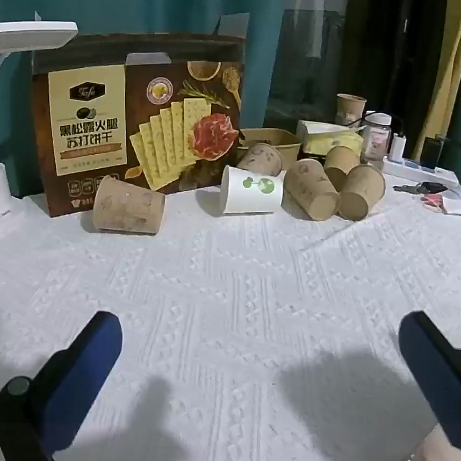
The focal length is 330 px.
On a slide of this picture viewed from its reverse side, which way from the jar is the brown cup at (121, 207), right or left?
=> right
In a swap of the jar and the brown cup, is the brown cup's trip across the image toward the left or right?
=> right
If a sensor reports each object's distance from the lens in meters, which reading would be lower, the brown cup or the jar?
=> the brown cup
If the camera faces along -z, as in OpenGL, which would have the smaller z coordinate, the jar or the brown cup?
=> the jar
